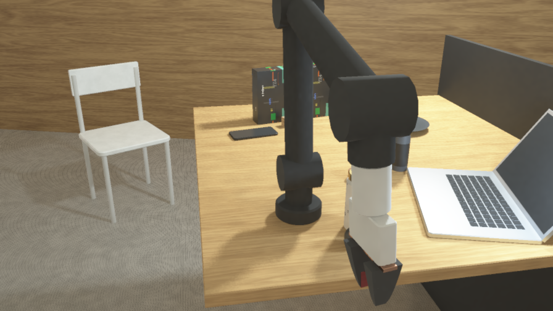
1. what is distance of the phone at <253, 133> to the camera
Give it in cm. Answer in JSON.
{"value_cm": 155.9}
2. Looking at this photo, what's the depth of the spot at pixel <546, 234>? Give it in cm. Answer in JSON.
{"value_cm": 96.8}
3. Depth order question: does the laptop at <493, 195> come after the spot at pixel <547, 226> going away from the camera? Answer in JSON.
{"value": true}
4. How much farther than the spot at pixel <440, 210> is the spot at pixel <152, 229> from the camera? Give it in cm. Answer in JSON.
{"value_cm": 167.7}
5. In this picture, how far from the camera is the spot at pixel <379, 292>? Give it in cm. Answer in JSON.
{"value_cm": 65.0}
6. how far away is the spot at pixel <521, 188> from the camera in this shot
Give it in cm. Answer in JSON.
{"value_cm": 112.5}
7. What's the z-distance of the spot at pixel <386, 280> from the camera? Give it in cm. Answer in JSON.
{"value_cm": 64.2}
